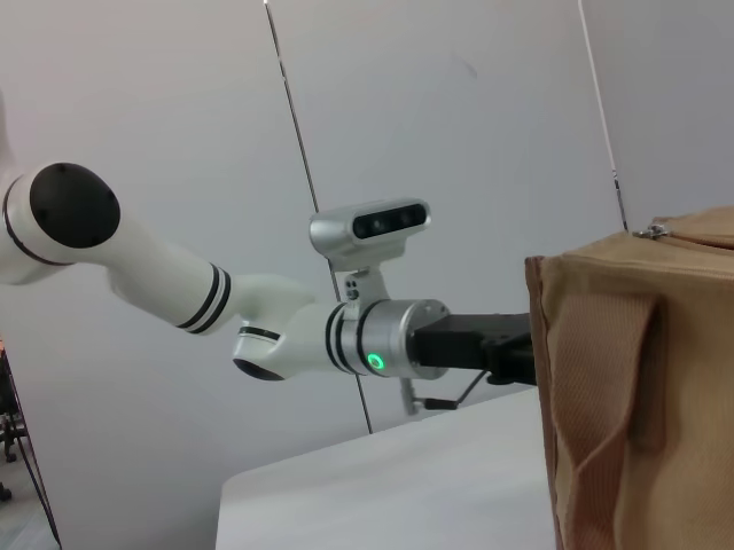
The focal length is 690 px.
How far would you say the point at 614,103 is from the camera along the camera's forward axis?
0.925 meters

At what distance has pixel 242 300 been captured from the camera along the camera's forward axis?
61.2cm

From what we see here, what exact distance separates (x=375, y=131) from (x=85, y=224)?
0.469 m

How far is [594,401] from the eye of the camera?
10.15 inches

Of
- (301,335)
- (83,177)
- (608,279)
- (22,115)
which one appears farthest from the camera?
(22,115)

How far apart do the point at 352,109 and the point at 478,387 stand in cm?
40.1

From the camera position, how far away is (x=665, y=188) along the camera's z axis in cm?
89.9

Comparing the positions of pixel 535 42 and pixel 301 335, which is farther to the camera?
pixel 535 42

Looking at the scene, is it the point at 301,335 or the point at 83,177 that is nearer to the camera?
the point at 83,177

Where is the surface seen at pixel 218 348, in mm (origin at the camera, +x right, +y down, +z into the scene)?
(-194, 90, 863)

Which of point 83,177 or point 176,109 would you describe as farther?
point 176,109

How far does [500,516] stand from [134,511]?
0.485m

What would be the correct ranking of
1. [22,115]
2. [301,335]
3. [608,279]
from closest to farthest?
[608,279] < [301,335] < [22,115]

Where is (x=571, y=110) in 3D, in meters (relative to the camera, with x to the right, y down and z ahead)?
(0.264, -0.223, 0.935)

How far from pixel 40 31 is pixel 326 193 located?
37.6 cm

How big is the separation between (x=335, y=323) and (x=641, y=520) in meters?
0.345

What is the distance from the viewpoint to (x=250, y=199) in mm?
864

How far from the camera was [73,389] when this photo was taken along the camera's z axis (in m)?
0.832

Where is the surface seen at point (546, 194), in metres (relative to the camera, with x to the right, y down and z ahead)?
(0.231, -0.111, 0.936)

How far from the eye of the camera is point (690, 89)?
0.836 meters

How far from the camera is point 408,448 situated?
31.77 inches

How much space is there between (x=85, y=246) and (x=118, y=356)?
0.371m

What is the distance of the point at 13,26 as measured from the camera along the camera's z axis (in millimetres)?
803
